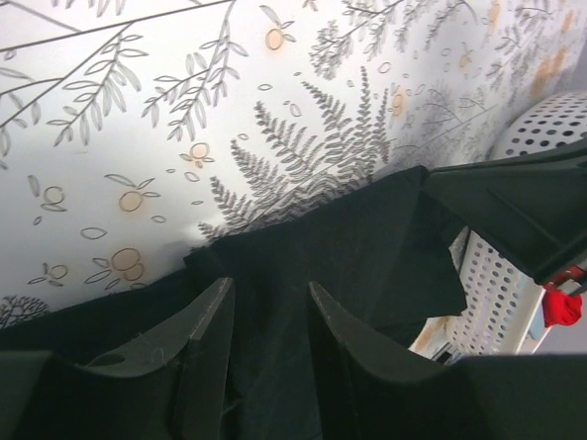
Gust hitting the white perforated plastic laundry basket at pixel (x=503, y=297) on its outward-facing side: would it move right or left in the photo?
left

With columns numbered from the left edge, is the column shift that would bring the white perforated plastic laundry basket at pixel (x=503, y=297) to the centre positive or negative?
negative

